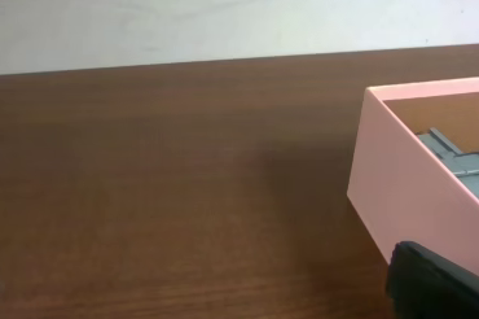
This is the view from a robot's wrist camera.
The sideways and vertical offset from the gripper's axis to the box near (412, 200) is 14 cm right and 9 cm down.
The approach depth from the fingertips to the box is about 14 cm.
